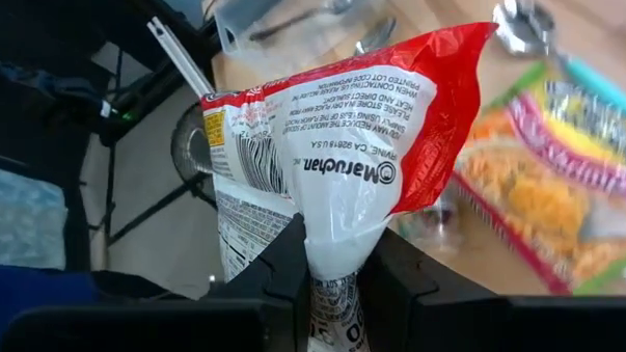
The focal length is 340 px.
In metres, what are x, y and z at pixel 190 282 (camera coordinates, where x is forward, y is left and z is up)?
(1.547, 0.566, -0.494)

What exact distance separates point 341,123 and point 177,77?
573 millimetres

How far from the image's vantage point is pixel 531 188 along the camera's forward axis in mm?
203

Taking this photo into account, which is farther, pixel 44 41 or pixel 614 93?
pixel 44 41

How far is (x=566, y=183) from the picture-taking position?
7.71 inches

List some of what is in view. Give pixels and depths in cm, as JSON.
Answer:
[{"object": "red-and-white ramen packet", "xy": [328, 157], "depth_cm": 8.0}]

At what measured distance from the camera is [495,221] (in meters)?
0.209

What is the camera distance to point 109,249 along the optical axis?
2039mm

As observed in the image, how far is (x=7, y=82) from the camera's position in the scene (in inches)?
19.65

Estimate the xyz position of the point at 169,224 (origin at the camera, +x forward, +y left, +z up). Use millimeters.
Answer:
(1799, 771, -262)

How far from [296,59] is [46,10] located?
3.396 m

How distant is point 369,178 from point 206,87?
482mm

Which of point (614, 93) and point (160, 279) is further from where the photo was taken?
point (160, 279)

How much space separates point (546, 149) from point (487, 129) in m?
0.038

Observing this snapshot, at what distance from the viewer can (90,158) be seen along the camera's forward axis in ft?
8.782

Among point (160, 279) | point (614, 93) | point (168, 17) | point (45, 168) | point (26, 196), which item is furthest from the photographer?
point (45, 168)

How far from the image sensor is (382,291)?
2.94 inches

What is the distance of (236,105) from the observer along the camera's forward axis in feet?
0.398
